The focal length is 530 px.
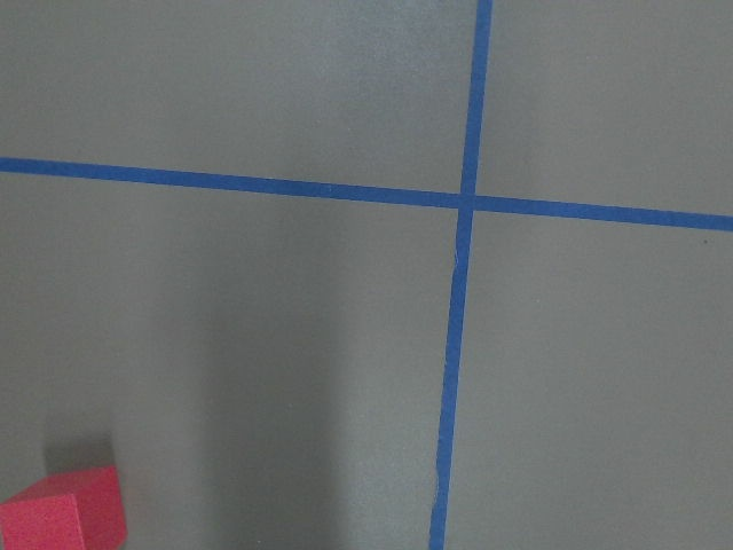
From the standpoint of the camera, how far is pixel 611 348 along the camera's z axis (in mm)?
358

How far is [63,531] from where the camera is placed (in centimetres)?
31.3

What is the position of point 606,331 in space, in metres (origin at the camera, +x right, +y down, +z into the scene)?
(0.162, 0.040, 0.357)

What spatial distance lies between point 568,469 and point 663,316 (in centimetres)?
12.2

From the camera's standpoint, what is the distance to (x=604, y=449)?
0.358 metres

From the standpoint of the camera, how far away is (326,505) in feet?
1.184

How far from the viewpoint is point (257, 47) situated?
360 millimetres

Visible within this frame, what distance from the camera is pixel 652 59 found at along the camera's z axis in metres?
0.355

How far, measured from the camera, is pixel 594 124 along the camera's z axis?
35.6 cm

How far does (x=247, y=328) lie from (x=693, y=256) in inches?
12.04

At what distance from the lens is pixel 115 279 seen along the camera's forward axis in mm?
363

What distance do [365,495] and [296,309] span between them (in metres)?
0.135

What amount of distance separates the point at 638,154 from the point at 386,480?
279mm

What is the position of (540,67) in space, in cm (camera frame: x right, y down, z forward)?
(11.7, -13.9, 35.7)

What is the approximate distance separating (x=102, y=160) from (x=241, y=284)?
0.128 metres

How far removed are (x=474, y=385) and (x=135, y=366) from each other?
23.2cm

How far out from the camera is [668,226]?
35.6cm

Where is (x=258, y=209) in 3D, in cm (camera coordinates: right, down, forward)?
(-7.4, -4.4, 36.1)
